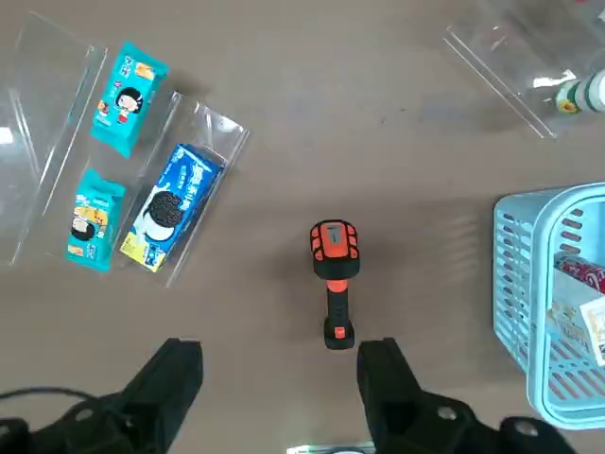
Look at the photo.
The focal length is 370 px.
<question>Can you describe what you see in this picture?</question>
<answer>Two black gripper parts reach in from the bottom toward a black and red handheld device on a brownish surface, with colorful snack packages in clear trays on the left and a light blue basket on the right.</answer>
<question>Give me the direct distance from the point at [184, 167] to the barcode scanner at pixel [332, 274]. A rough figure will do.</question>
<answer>about 25 cm</answer>
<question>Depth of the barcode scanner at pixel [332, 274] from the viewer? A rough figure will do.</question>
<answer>about 52 cm</answer>
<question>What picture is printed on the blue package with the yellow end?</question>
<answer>It shows a dark round cookie with white around it.</answer>
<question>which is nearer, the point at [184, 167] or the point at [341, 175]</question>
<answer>the point at [184, 167]</answer>
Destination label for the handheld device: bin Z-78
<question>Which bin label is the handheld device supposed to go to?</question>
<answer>The handheld device should go to bin Z-78.</answer>
